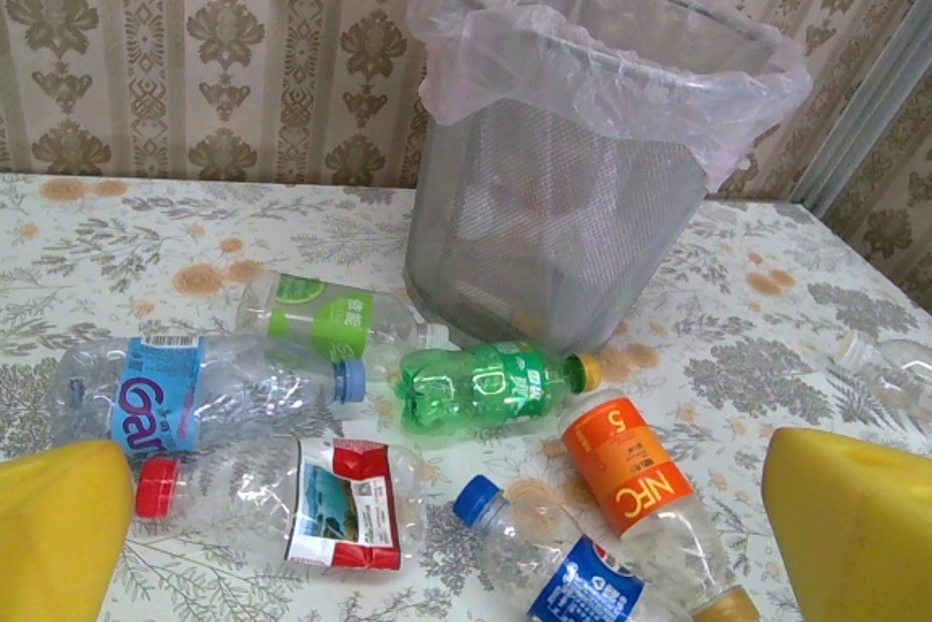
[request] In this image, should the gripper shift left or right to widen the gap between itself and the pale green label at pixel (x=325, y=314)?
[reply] right
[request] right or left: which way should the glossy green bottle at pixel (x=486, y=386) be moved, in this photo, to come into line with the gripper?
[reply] left
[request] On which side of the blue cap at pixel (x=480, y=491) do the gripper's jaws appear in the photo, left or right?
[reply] left
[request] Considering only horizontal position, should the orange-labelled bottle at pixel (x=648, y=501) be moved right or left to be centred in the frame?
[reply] left
